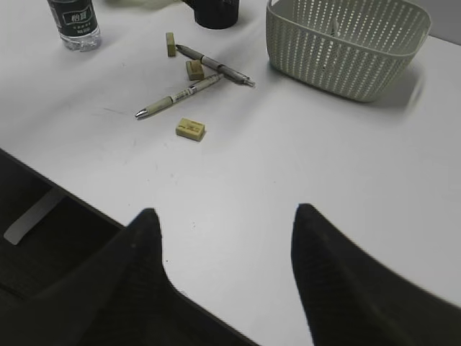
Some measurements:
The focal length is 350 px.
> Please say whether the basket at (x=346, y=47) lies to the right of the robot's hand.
yes
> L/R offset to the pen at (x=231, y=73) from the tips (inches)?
right: 0.5
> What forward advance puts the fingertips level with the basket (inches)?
13.8
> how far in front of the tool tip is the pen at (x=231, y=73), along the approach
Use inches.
16.6
